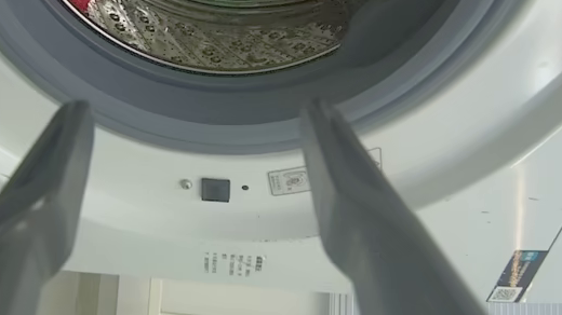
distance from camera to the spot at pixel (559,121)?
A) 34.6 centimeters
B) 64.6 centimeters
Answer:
A) 34.6 centimeters
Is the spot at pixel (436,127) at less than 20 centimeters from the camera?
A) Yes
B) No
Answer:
B) No
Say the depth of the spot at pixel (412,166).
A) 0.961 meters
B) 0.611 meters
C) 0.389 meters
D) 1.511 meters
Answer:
C) 0.389 meters
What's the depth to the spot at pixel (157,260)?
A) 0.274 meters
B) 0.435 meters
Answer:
B) 0.435 meters
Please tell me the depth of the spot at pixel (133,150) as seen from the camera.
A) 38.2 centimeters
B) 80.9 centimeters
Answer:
A) 38.2 centimeters
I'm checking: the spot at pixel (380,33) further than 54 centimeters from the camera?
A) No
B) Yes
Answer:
A) No
